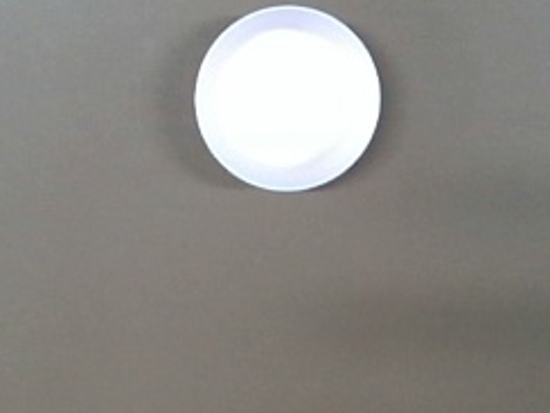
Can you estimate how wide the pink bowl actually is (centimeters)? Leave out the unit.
12.6
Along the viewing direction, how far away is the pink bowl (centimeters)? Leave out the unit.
60.4
